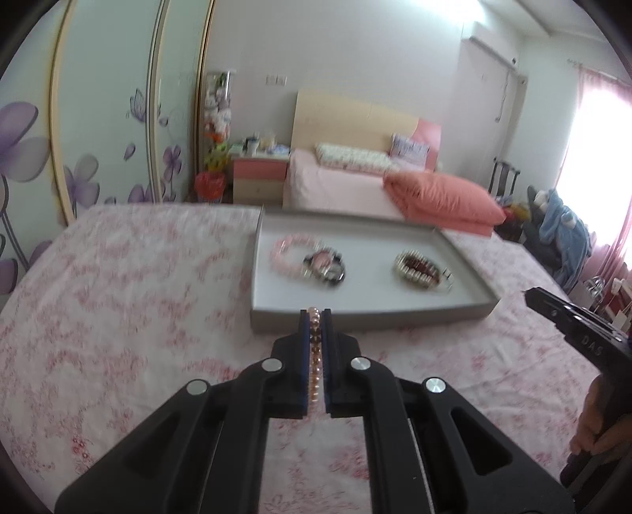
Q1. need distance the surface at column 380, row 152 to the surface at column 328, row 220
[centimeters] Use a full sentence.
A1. distance from the surface at column 380, row 152 to the surface at column 328, row 220 is roughly 205cm

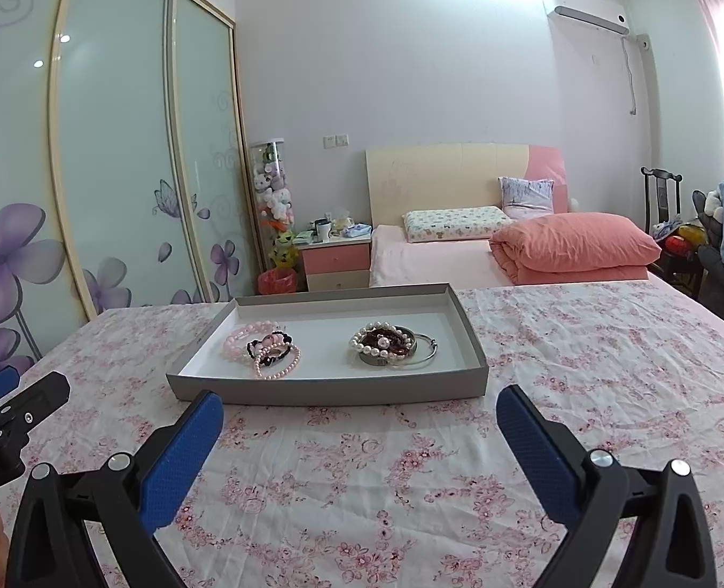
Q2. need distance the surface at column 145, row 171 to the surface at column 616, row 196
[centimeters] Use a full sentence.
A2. distance from the surface at column 145, row 171 to the surface at column 616, row 196 is roughly 328cm

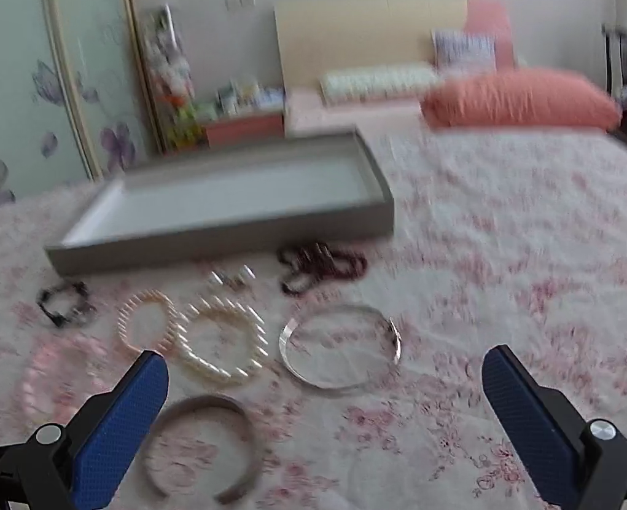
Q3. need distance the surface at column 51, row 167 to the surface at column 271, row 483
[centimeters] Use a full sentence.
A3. distance from the surface at column 51, row 167 to the surface at column 271, row 483 is roughly 158cm

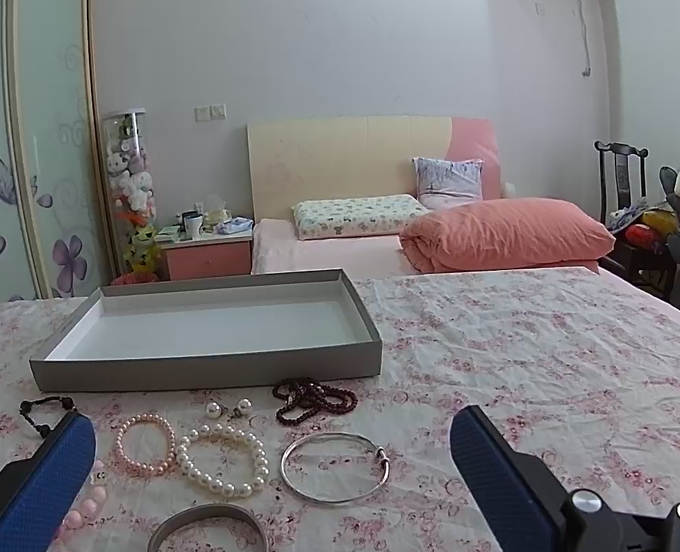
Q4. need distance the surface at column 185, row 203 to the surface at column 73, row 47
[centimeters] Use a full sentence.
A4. distance from the surface at column 185, row 203 to the surface at column 73, row 47 is roughly 114cm

